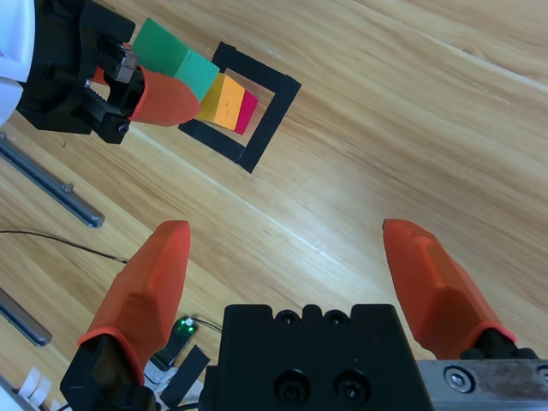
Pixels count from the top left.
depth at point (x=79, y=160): 16.4 in
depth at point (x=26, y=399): 18.4 in
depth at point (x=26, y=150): 17.5 in
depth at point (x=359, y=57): 12.3 in
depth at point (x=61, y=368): 17.5 in
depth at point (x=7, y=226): 18.2 in
